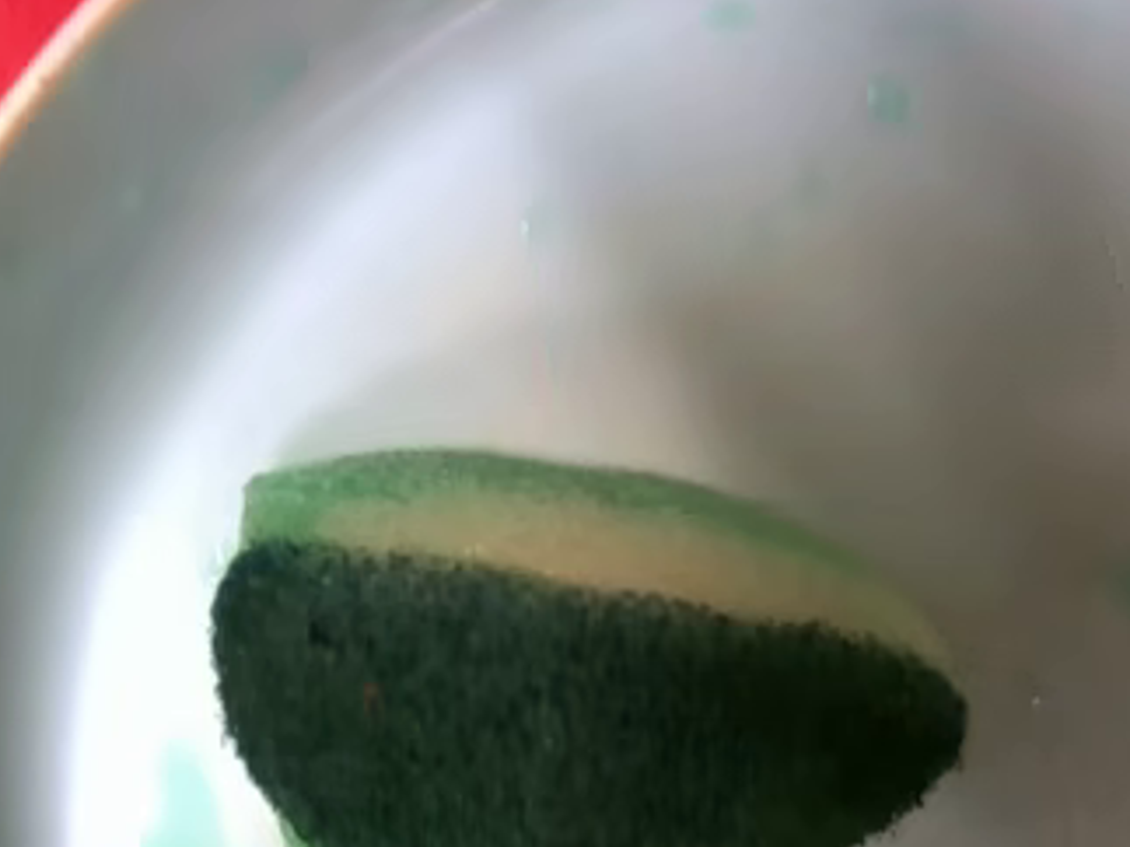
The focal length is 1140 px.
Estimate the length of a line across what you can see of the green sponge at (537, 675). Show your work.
True span ≈ 4.4 cm
Endpoints: (295, 831), (781, 519)
Span in pixels = √((781 - 295)² + (831 - 519)²) = 578 px
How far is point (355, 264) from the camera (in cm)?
8.2
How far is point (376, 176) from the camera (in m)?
0.08
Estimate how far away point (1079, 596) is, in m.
0.10
